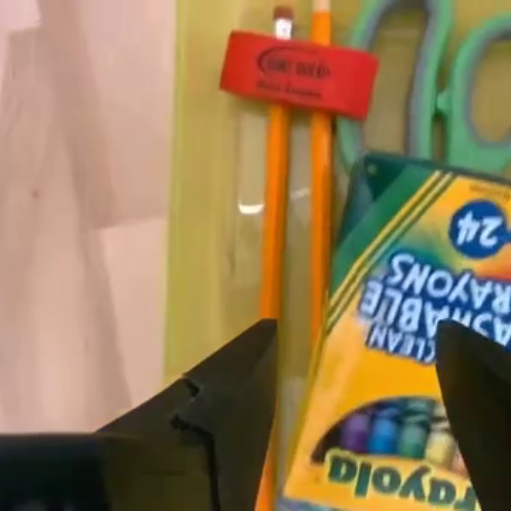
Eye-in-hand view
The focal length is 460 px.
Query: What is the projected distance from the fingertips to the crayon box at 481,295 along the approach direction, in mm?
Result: It's 17 mm.
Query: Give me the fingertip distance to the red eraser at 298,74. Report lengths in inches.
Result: 3.5 in.
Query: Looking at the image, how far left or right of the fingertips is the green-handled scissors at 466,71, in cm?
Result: It's 3.9 cm to the right.
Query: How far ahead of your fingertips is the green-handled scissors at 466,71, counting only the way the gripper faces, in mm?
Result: Around 69 mm to go.
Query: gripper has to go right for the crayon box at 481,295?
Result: Yes.
